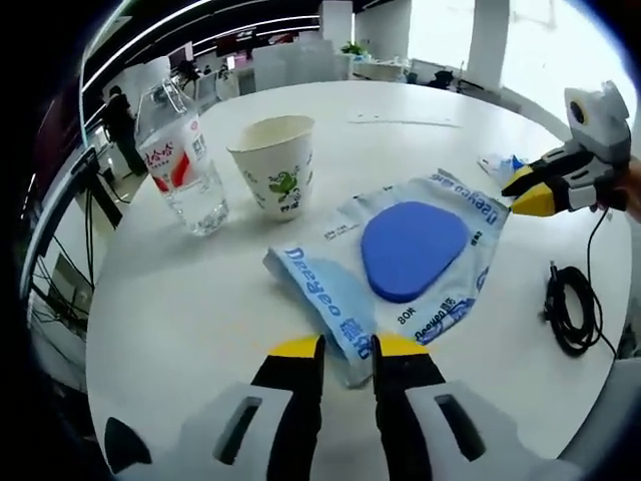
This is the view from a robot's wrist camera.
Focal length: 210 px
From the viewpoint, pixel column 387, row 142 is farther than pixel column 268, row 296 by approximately 5.8in.
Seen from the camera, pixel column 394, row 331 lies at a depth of 5.1in.
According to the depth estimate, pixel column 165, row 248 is 6.9in from the camera.
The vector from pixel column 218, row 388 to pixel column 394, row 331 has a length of 5.0in.
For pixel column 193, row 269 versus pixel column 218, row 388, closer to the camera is pixel column 218, row 388.
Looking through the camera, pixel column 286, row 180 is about 6.1in away.
